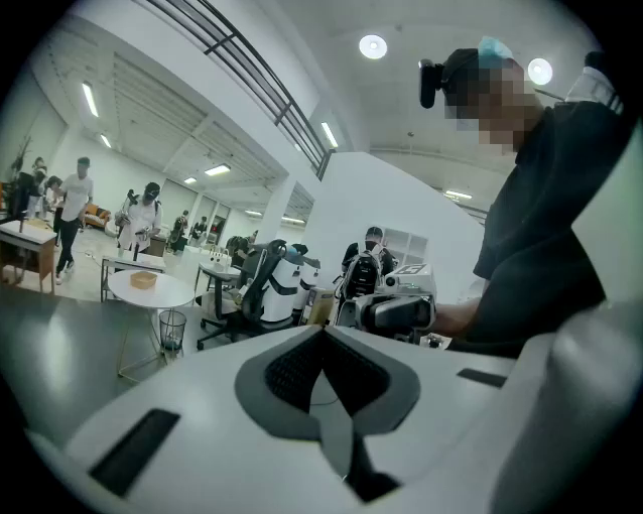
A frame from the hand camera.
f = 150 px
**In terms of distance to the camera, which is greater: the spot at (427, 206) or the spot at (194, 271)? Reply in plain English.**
The spot at (194, 271) is the farther one.

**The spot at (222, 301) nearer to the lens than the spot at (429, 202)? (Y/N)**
Y

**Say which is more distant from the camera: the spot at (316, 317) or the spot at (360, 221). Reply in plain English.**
That's the spot at (360, 221).

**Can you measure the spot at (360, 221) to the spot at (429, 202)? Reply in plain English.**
I'd say 1.28m.

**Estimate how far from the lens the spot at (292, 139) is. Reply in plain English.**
Estimated at 2.37m.

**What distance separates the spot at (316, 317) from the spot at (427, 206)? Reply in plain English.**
About 2.61m apart.

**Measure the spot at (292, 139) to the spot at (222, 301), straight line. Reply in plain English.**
Around 2.86m.

